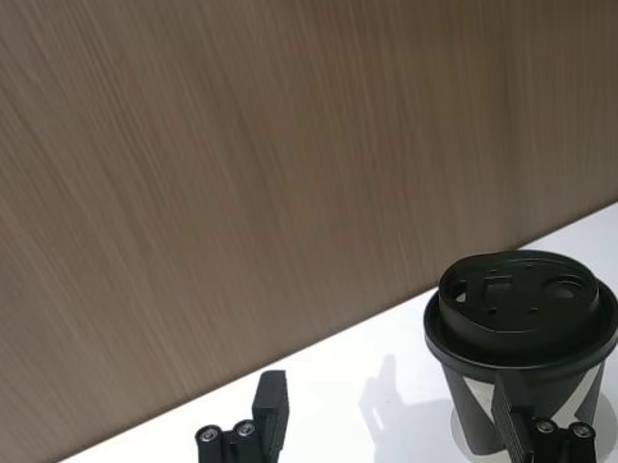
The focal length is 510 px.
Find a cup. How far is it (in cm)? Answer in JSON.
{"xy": [529, 315], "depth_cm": 22.1}
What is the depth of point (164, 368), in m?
0.372
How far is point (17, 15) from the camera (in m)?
0.254
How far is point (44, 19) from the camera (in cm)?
25.9
